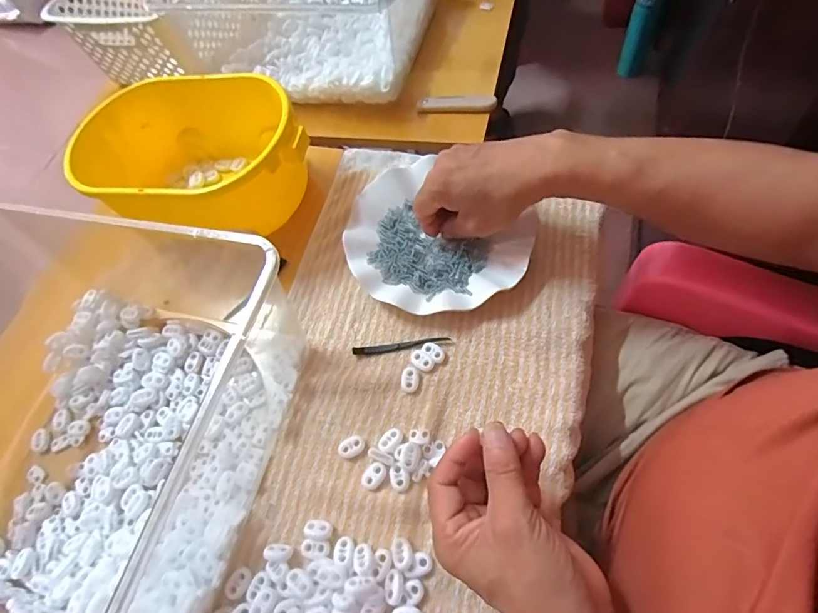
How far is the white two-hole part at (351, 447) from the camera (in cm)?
37.9
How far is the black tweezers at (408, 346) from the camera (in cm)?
41.1
